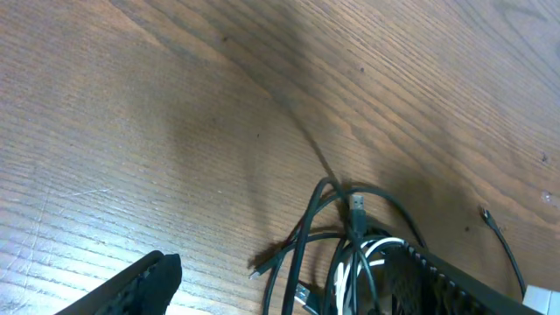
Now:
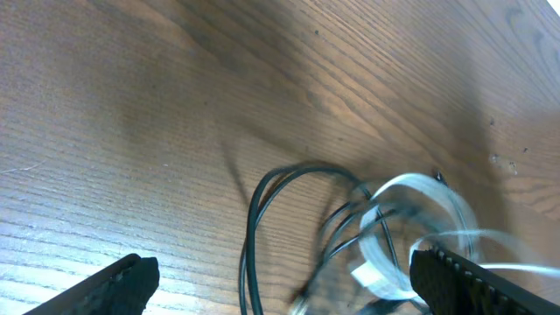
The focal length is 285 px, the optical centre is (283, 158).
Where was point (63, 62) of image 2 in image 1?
[141, 98]
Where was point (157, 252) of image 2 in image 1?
[207, 274]
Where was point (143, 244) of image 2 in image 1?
[194, 265]
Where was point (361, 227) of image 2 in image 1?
hidden
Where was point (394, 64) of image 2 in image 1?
[437, 99]
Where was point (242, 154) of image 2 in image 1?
[289, 184]
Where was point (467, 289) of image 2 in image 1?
on the gripper
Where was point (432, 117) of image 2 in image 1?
[478, 152]
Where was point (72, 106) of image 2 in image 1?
[145, 136]
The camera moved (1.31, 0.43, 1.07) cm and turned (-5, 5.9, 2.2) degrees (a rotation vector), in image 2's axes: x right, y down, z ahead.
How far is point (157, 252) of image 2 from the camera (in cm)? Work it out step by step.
Match in image 1: (207, 274)
Lens distortion: small
Without the rotation = (207, 274) rotated by (5, -5.9, -2.2) degrees = (182, 252)
Disparity in x = 182 − 157 = 25 px
Pixels from centre = 182 − 283 = -101 px
Depth = (focal length × move right − pixels from centre × move ahead) / disparity = (285 × 1.31 − (-101) × 1.07) / 25 = (373.35 − (-108.07)) / 25 = 481.42 / 25 = 19.3 cm
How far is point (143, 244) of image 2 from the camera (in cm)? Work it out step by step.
Match in image 1: (194, 265)
Lens distortion: small
Without the rotation = (194, 265) rotated by (5, -5.9, -2.2) degrees = (168, 245)
Disparity in x = 168 − 143 = 25 px
Pixels from centre = 168 − 283 = -115 px
Depth = (focal length × move right − pixels from centre × move ahead) / disparity = (285 × 1.31 − (-115) × 1.07) / 25 = (373.35 − (-123.05)) / 25 = 496.4 / 25 = 19.9 cm
